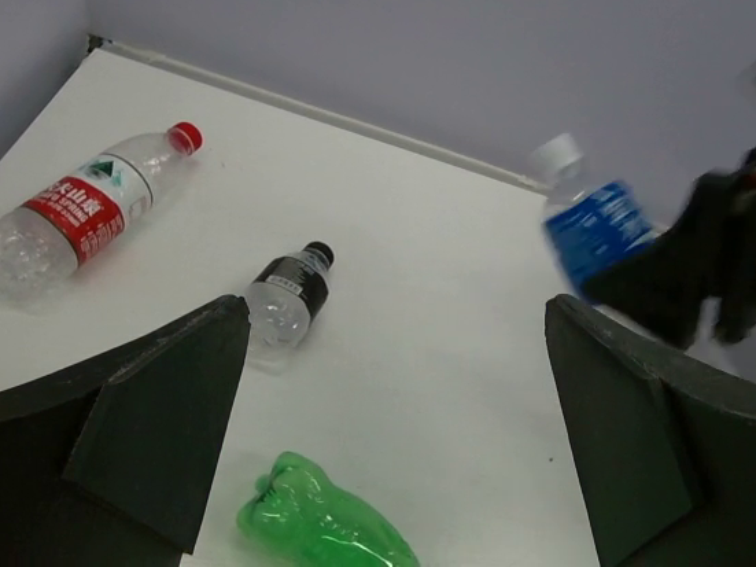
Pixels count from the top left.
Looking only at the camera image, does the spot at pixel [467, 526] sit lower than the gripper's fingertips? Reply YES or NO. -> YES
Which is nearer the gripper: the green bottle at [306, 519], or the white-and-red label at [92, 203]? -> green bottle
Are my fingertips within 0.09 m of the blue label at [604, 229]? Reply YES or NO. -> NO
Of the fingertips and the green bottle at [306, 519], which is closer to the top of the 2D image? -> the fingertips
